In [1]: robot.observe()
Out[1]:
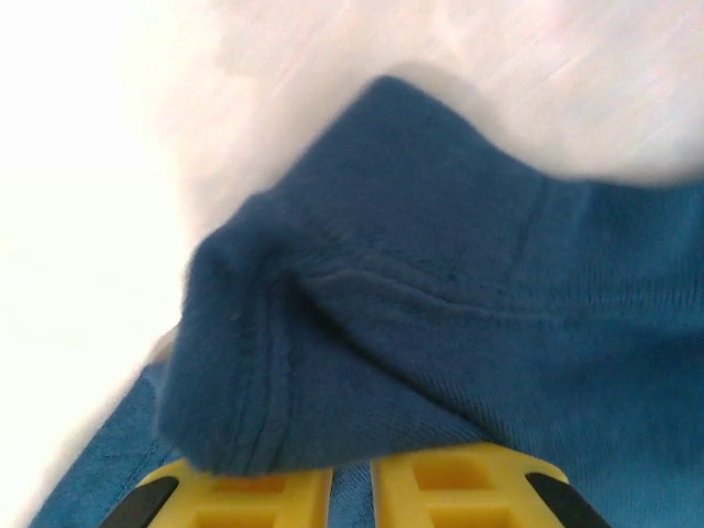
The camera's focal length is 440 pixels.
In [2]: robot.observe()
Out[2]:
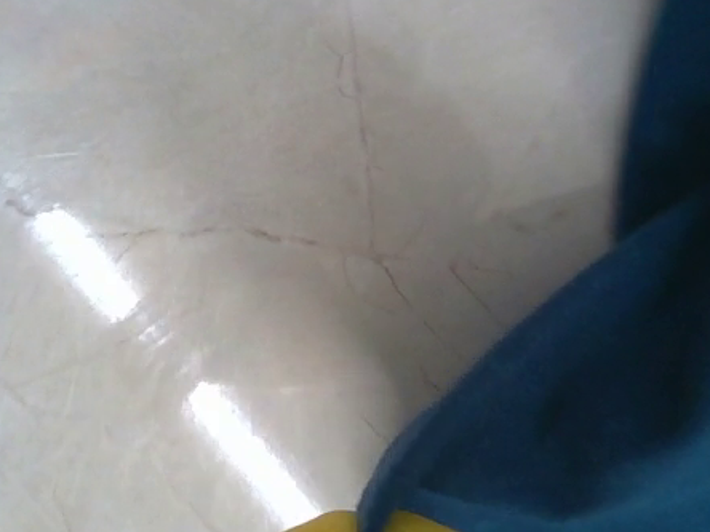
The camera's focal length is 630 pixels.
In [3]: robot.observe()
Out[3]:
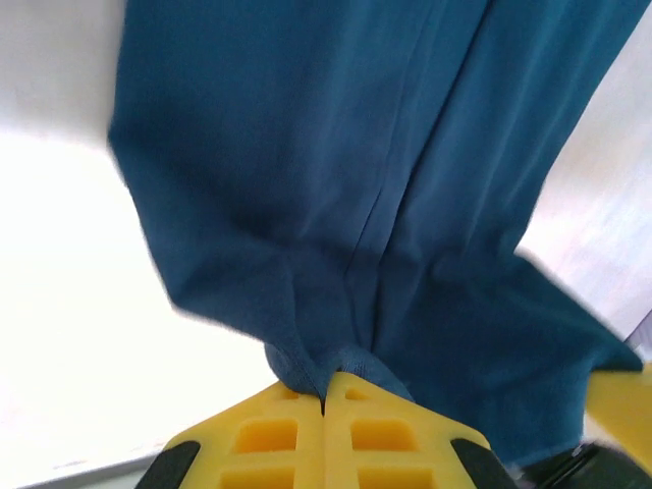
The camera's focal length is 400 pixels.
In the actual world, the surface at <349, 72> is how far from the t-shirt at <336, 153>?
1.1 inches
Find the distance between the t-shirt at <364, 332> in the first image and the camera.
2.8 inches
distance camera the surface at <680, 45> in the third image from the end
2.5 inches
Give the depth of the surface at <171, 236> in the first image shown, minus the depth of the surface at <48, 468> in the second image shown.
-2.1 inches
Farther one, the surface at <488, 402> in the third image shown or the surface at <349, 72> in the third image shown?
the surface at <488, 402> in the third image shown
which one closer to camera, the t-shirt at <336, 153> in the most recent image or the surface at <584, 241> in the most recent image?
the t-shirt at <336, 153> in the most recent image
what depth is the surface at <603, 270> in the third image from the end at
2.8 inches
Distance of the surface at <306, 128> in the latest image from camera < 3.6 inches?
no
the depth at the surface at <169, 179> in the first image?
2.7 inches
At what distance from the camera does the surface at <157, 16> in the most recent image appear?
4.0 inches
